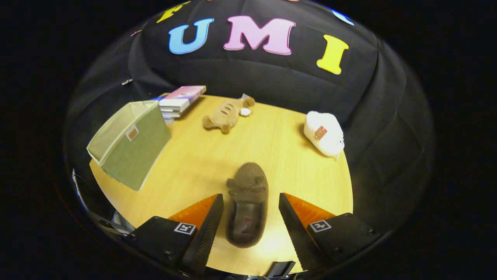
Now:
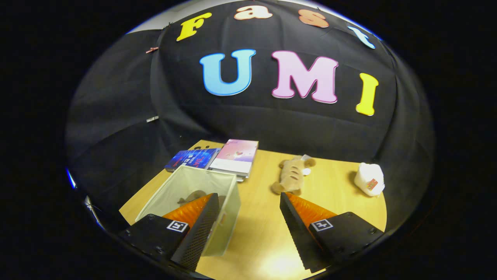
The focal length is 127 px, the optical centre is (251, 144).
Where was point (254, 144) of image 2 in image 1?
[200, 87]
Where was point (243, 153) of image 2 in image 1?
[186, 94]
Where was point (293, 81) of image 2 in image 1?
[244, 36]
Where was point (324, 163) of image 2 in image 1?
[273, 110]
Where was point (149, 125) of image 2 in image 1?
[123, 87]
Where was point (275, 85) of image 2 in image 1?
[227, 41]
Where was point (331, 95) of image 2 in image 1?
[284, 48]
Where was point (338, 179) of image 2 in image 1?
[284, 126]
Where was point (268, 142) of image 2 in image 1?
[221, 91]
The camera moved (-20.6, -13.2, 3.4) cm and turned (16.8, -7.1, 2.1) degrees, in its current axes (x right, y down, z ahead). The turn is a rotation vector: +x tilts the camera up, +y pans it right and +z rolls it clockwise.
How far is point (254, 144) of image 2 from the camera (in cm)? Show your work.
Match in image 1: (200, 87)
Lens distortion: too large to triangulate
Estimated depth: about 62.1 cm
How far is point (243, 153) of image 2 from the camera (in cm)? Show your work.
Match in image 1: (186, 94)
Lens distortion: too large to triangulate
Estimated depth: about 54.8 cm
